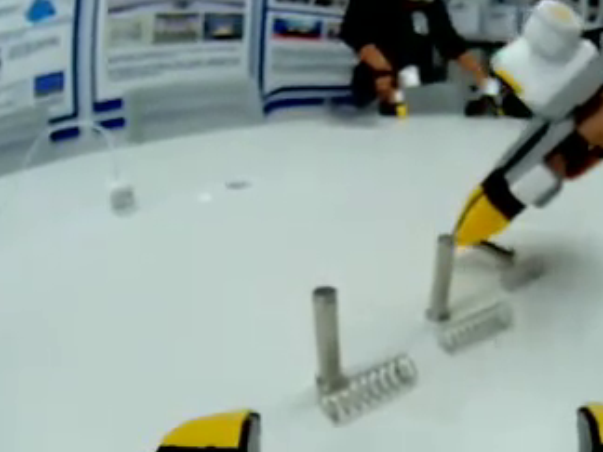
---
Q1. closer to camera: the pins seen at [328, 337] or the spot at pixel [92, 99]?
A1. the pins seen at [328, 337]

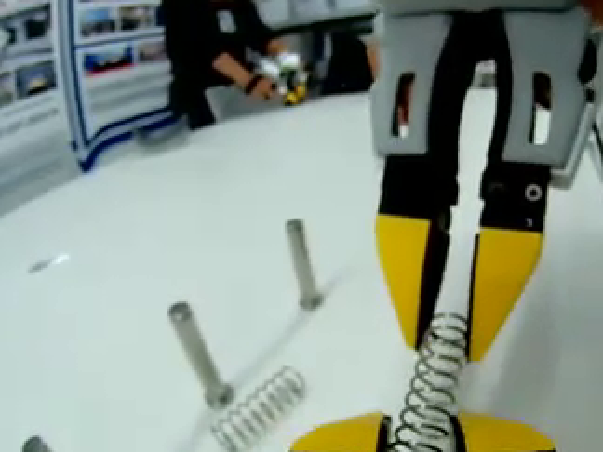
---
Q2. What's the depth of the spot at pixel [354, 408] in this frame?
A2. ~17.3 centimeters

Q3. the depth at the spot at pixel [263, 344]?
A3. ~23.1 centimeters

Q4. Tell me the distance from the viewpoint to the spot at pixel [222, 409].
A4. ~18.7 centimeters

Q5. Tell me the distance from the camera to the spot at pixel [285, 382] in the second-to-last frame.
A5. ~20.4 centimeters

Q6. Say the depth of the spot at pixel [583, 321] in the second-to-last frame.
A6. ~21.9 centimeters

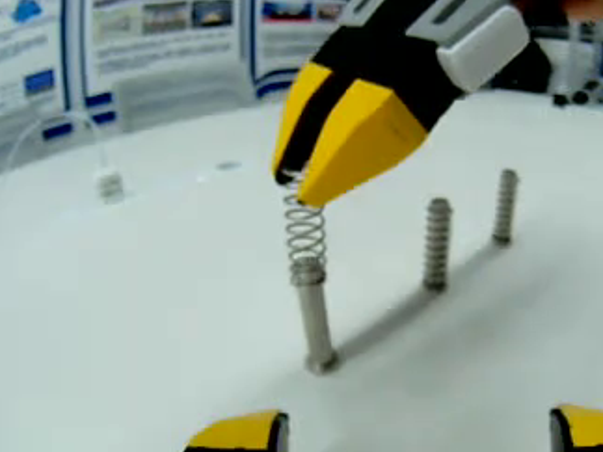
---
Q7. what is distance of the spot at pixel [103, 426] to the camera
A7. ~15.7 centimeters

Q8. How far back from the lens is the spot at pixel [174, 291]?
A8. ~26.3 centimeters

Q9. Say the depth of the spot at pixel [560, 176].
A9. ~41.6 centimeters

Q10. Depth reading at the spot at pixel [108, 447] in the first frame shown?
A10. ~16.0 centimeters

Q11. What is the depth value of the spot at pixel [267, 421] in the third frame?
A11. ~10.0 centimeters

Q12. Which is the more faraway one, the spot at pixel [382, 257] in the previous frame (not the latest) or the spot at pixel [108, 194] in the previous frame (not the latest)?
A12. the spot at pixel [108, 194] in the previous frame (not the latest)

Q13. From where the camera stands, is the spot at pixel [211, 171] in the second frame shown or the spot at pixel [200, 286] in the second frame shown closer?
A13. the spot at pixel [200, 286] in the second frame shown

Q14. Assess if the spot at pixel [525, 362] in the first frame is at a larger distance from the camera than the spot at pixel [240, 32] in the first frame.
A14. no

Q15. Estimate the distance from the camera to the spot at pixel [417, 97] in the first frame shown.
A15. ~149.1 centimeters

